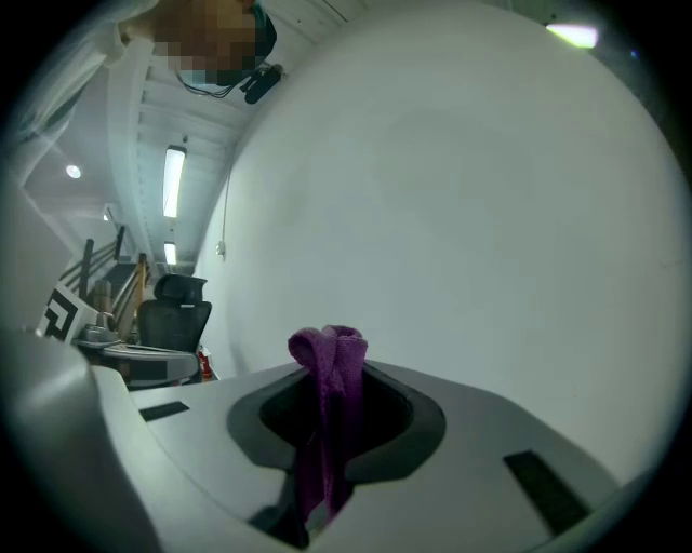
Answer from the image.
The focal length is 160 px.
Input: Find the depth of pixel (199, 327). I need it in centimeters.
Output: 81.5 cm
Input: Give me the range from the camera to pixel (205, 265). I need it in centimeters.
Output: 164.7 cm
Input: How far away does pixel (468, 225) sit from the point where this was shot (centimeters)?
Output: 21.2 cm
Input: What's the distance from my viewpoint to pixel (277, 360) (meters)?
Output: 0.543 m
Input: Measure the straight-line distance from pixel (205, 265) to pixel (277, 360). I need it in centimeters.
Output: 186.8 cm
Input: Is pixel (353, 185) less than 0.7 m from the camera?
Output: yes
